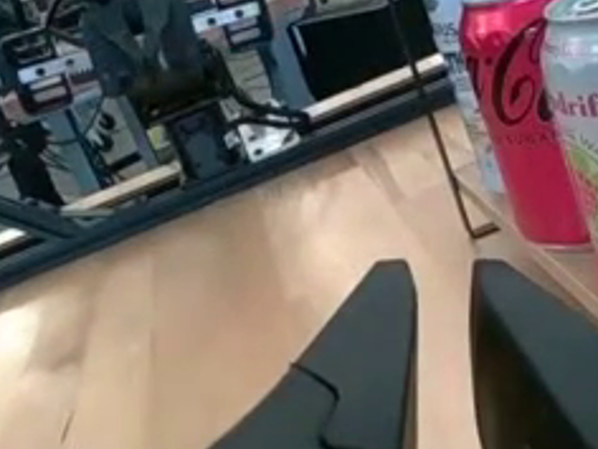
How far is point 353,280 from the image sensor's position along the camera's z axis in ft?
1.707

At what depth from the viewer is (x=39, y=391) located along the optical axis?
55.5 centimetres

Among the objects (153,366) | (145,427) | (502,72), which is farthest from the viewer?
(153,366)

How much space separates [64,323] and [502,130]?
0.405 meters

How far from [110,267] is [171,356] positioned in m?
0.209

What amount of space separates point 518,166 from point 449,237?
164 mm

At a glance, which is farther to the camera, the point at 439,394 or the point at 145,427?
the point at 145,427

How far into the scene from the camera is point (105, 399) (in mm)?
510

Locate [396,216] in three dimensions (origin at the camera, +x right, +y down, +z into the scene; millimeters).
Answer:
(70, -6, 581)

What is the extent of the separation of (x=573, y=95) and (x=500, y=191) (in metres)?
0.180

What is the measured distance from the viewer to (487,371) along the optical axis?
0.312 ft

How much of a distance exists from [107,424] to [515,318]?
0.432 meters

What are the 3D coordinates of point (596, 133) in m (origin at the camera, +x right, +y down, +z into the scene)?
(0.103, -0.031, 0.274)

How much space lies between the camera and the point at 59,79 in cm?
64.4

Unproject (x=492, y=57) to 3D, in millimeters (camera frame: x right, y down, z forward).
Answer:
(82, -70, 336)

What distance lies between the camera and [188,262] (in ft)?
2.151

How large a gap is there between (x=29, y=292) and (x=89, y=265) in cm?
5.7

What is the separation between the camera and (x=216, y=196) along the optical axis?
0.767 meters

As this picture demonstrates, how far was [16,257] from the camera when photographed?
2.616 feet

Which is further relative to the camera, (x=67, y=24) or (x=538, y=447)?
(x=67, y=24)

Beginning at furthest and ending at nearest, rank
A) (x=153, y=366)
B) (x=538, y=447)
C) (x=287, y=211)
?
(x=287, y=211)
(x=153, y=366)
(x=538, y=447)

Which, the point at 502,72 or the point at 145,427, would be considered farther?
the point at 145,427

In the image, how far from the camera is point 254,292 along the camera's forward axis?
22.05 inches
